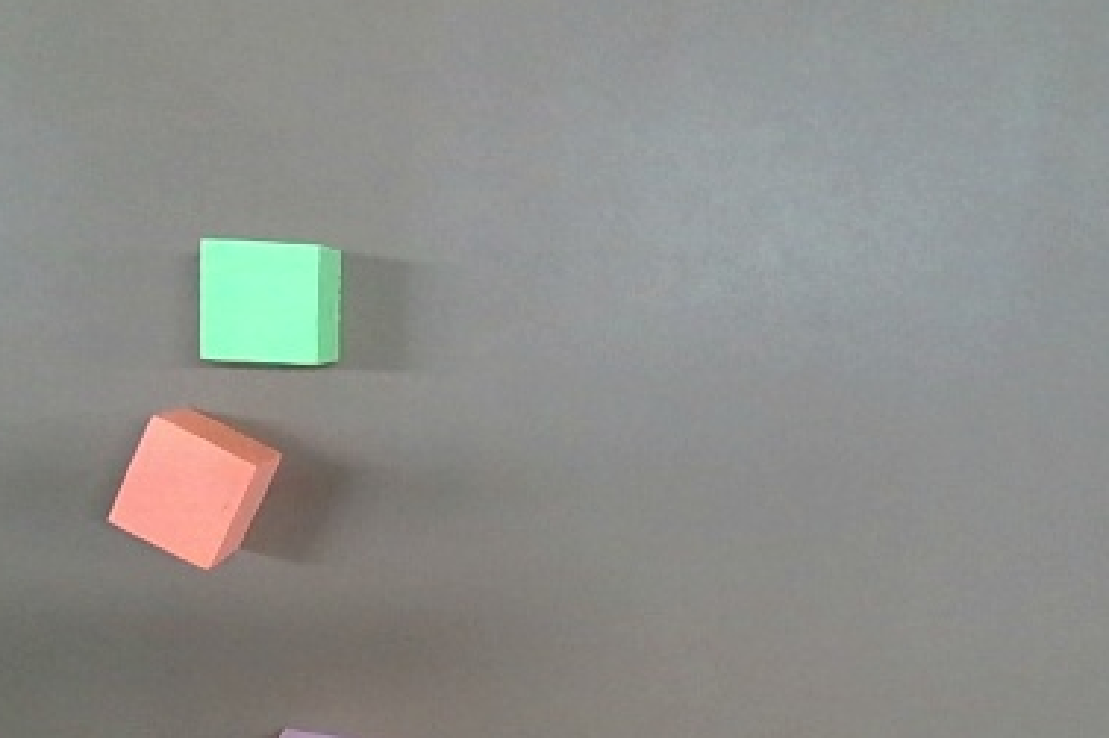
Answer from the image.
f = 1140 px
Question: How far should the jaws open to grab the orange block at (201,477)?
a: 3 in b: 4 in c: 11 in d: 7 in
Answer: a

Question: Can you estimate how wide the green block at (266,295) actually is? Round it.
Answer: 3 in

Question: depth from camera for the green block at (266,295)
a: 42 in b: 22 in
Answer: b

